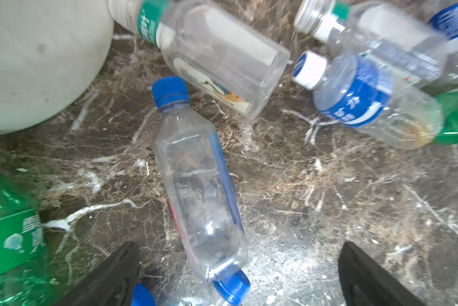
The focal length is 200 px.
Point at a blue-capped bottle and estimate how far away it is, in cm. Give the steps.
Pixel: (365, 98)
Edges: (296, 63), (438, 132)
Span in pixels = sqrt((438 - 296)^2 + (132 - 63)^2) = 158 px
Physical span ≈ 16.5 cm
Depth = focal length * physical span / span in pixels = 200 * 16.5 / 158 = 20.9 cm
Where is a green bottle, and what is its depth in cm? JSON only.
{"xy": [2, 286], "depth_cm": 13.2}
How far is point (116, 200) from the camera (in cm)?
19.2
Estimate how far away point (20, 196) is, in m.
0.154
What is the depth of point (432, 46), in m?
0.214
